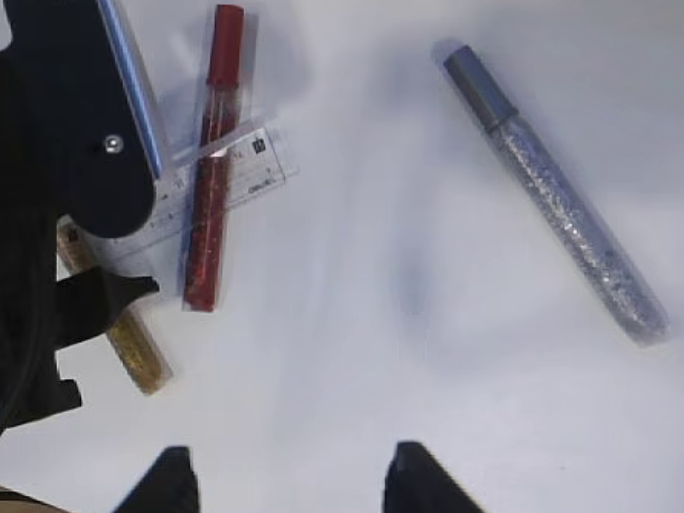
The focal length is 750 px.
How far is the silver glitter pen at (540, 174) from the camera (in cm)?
27.5
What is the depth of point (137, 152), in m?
0.196
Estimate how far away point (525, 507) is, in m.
0.306
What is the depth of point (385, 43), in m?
0.303
